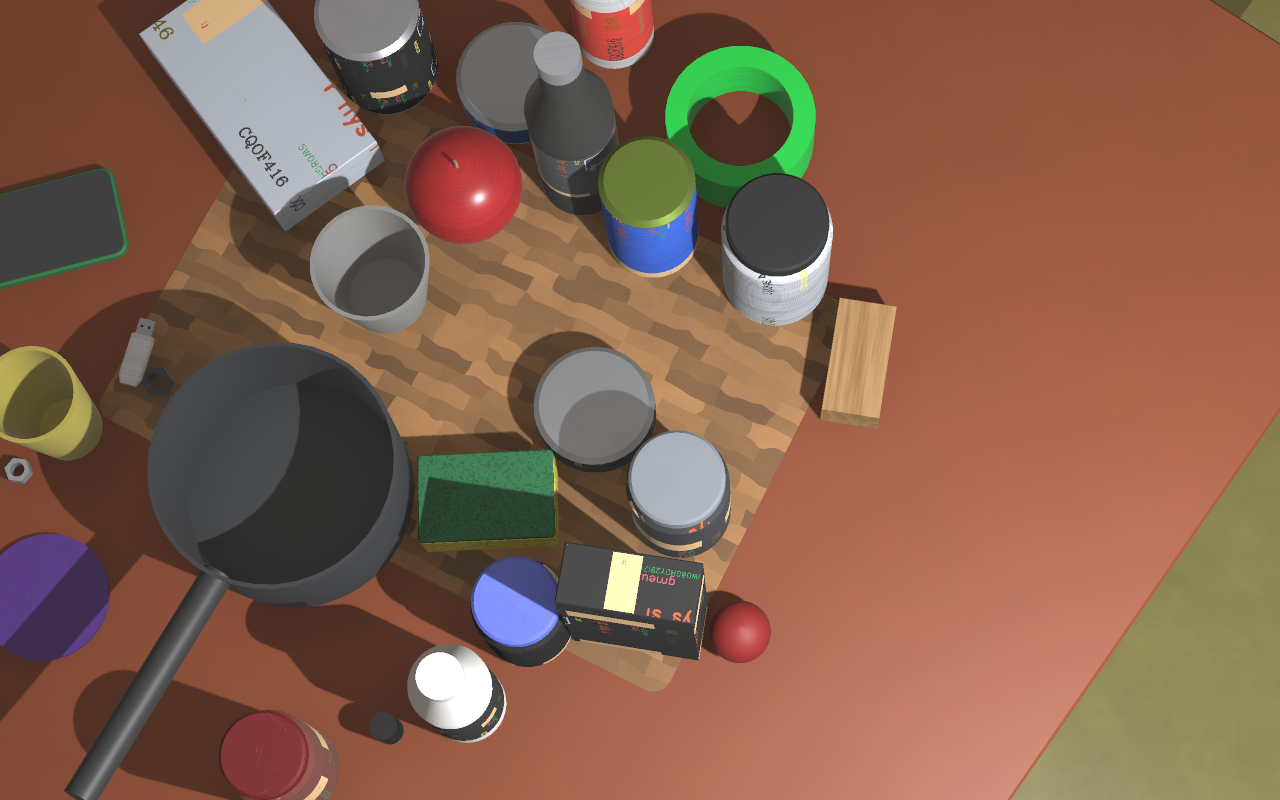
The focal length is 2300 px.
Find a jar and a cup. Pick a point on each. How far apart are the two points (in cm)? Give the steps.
Jar: at (519, 611), depth ~ 150.7 cm
Cup: at (372, 268), depth ~ 167.0 cm
Gap across the image ~ 26.1 cm
Depth gap = 167.0 - 150.7 = 16.3 cm
Straight-line distance = sqrt(gap across the image**2 + depth gap**2) = sqrt(26.1**2 + 16.3**2) = 30.8 cm
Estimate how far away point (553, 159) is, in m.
1.569
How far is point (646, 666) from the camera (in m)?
1.594
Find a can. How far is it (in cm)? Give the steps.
Position in the image: (499, 79)
Edges: (489, 132), (508, 22)
Span in pixels = sqrt((508 - 489)**2 + (132 - 22)**2) = 112 px
Physical span ~ 8.4 cm
Distance from the camera = focal length * physical span / span in pixels = 2300 * 8.4 / 112 = 172.5 cm
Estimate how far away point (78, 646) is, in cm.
161.2
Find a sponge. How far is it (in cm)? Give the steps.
Position in the image: (487, 500)
Edges: (418, 503), (557, 497)
Span in pixels = sqrt((557 - 418)**2 + (503 - 497)**2) = 139 px
Physical span ~ 9.6 cm
Distance from the camera = focal length * physical span / span in pixels = 2300 * 9.6 / 139 = 158.8 cm
